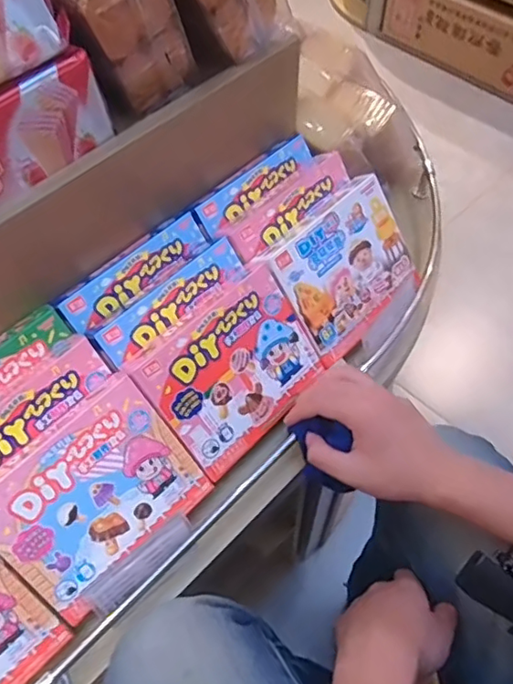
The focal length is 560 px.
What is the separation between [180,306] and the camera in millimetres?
490

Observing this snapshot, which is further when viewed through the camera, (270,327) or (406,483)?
(270,327)

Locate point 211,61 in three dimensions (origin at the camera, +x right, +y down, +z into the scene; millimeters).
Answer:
(-40, -247, 496)

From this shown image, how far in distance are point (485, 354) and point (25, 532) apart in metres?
1.12

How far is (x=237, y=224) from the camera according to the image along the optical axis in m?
0.52

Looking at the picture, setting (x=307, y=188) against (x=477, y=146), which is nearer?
(x=307, y=188)

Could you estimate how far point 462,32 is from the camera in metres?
1.70

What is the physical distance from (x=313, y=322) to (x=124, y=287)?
0.578ft

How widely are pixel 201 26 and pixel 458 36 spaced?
5.086 feet

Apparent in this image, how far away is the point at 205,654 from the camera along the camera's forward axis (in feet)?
1.19

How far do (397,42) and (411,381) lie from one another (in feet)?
3.91

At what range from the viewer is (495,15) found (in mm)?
1610

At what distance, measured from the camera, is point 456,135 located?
5.286 ft

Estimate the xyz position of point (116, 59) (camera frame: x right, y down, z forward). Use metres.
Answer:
(-0.110, -0.221, 0.438)

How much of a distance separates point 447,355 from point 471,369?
0.200 ft

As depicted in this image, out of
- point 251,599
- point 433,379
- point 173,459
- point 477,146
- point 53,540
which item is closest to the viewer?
point 53,540

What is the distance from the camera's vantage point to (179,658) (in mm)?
361

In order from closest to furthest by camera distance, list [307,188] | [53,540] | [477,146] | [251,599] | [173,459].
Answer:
[53,540]
[173,459]
[307,188]
[251,599]
[477,146]

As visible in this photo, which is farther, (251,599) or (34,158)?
(251,599)

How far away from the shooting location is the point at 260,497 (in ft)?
1.65

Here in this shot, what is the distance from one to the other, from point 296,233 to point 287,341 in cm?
10.8

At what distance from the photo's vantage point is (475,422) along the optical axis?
4.043ft

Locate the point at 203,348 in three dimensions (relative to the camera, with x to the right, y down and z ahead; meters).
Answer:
(-0.044, 0.006, 0.464)
